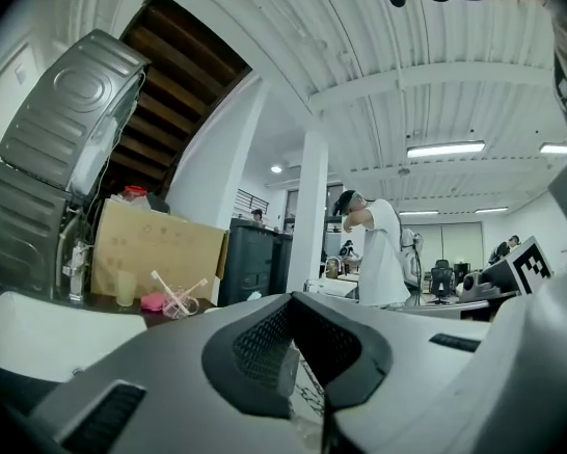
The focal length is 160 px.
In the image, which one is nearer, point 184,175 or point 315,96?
point 315,96

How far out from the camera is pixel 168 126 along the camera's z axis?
1.354 meters

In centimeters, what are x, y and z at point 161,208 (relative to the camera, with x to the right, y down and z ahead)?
(-95.5, -13.0, 106.4)

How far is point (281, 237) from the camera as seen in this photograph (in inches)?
70.40

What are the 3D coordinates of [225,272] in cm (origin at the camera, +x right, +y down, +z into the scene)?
(-44.7, 35.7, 117.7)

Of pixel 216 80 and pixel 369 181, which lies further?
pixel 369 181

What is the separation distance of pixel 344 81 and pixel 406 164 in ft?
6.600

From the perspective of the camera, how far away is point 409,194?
10.884 feet

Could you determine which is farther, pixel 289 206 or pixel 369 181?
pixel 289 206

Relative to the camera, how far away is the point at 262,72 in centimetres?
104.8

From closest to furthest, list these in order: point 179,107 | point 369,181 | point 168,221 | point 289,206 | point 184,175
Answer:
1. point 168,221
2. point 179,107
3. point 184,175
4. point 369,181
5. point 289,206

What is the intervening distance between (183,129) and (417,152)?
2876mm

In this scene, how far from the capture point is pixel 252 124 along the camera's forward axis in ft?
3.564

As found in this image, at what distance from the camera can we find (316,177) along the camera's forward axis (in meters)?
1.561

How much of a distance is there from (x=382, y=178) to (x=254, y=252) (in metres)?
2.834

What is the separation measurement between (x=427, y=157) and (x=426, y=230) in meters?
2.718

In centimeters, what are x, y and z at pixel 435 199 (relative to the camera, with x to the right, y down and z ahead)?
(409.2, -65.8, 311.3)

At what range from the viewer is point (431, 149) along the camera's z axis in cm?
135.0

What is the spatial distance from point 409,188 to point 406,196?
518 millimetres

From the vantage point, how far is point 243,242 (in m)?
1.227

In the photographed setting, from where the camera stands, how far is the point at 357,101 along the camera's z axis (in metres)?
1.386

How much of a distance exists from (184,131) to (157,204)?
38.09 inches

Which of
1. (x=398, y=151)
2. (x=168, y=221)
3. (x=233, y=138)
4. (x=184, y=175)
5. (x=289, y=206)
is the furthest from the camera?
(x=289, y=206)
